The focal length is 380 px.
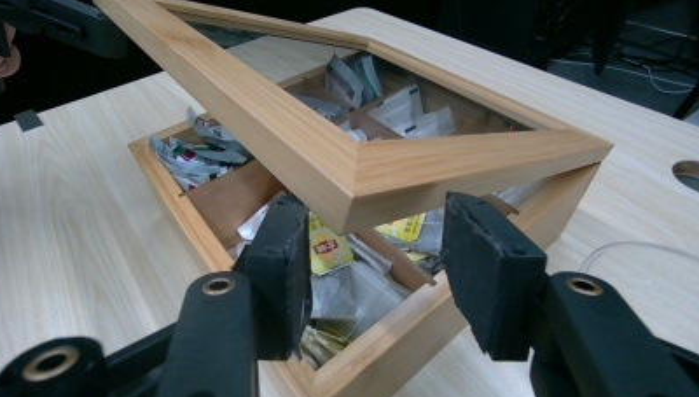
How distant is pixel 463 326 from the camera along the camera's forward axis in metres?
0.236

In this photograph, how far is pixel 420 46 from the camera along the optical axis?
54.7 centimetres

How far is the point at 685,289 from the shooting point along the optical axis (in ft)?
0.547

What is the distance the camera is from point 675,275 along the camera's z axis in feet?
0.555

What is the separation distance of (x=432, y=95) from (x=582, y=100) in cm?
23.4

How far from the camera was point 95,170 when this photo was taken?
36.8cm

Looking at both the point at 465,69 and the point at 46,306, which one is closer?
the point at 46,306

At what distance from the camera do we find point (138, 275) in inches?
11.01

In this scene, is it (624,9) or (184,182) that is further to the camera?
(624,9)

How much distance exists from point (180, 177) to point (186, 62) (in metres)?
0.127

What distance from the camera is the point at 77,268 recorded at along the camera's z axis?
286mm

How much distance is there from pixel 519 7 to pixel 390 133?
5.190ft

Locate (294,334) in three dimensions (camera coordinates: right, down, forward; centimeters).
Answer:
(-1.1, 2.6, 7.3)

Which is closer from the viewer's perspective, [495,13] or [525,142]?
[525,142]

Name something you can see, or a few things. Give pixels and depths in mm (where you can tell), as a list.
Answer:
- thin white cable (636, 243)
- lid (359, 174): 86 mm

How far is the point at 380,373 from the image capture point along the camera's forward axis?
0.173m

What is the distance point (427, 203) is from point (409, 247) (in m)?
0.123

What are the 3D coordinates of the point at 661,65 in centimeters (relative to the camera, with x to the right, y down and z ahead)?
(146.2, -62.3, 178.4)
